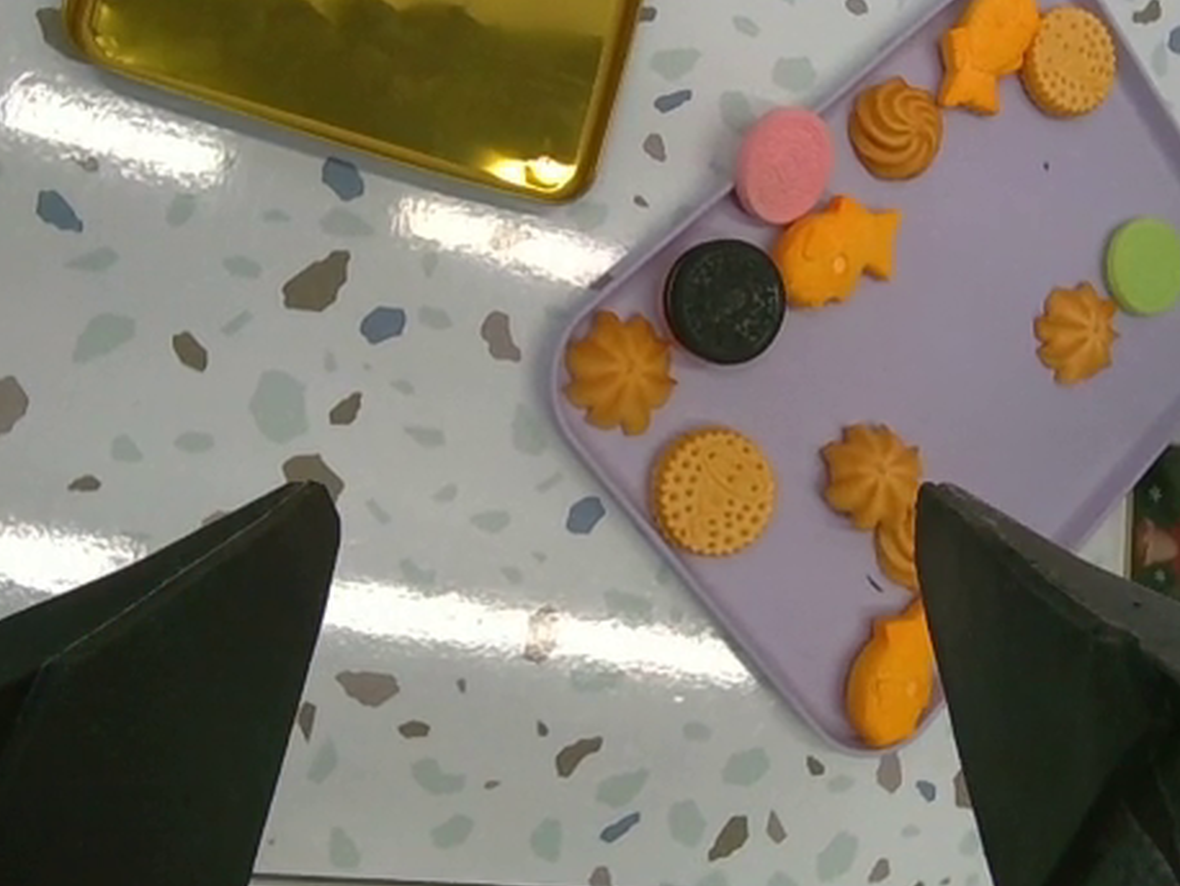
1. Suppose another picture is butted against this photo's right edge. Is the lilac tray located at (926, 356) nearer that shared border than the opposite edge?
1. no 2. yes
2
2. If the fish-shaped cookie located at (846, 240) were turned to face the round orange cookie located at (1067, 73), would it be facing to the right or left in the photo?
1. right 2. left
1
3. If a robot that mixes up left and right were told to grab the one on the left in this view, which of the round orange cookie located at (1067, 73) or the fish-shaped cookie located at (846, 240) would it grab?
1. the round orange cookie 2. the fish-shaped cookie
1
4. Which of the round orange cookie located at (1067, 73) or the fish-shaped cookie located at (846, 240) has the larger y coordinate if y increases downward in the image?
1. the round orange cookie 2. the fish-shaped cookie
2
